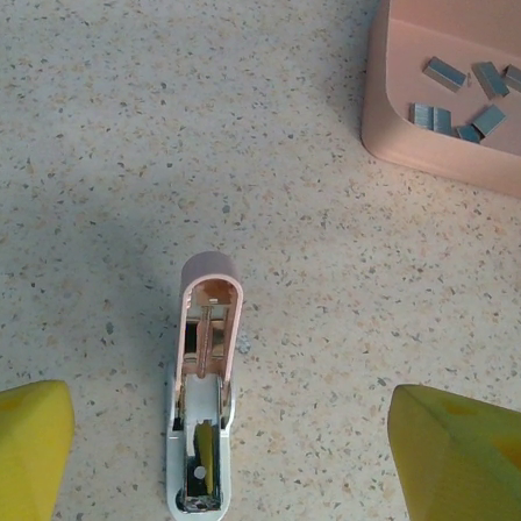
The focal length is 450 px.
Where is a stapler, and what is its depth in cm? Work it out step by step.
Pixel: (201, 382)
Edges: (169, 384), (234, 388)
Size in pixels = √((234 − 169)² + (388 − 384)²) = 65 px
True size ≈ 2.7 cm
Depth = focal length × true size ÷ size in pixels = 450 × 2.7 ÷ 65 = 18.7 cm
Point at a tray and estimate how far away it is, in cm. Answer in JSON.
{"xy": [454, 14], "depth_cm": 30.2}
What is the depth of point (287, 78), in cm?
28.1
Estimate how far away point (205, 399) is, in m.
0.188
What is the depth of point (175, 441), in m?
0.189
